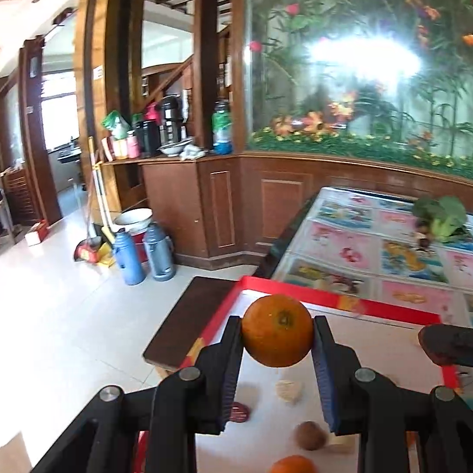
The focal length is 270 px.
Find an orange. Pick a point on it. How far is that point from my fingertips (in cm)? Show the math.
Where the fingertips would meet: at (274, 326), depth ~ 13.1 cm
Orange: at (277, 324), depth ~ 11.1 cm
Forward = object depth - fingertip depth = 11.1 - 13.1 = -2.0 cm
Right of the fingertips ~ 0.1 cm
Down from the fingertips ~ -0.6 cm
Distance = sqrt(forward**2 + right**2 + down**2) = sqrt((-2.0)**2 + 0.1**2 + (-0.6)**2) = 2.1 cm
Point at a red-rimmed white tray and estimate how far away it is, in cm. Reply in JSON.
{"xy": [235, 460], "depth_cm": 16.3}
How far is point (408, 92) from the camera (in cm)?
105.6
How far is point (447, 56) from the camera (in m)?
0.865
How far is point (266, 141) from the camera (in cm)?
137.6
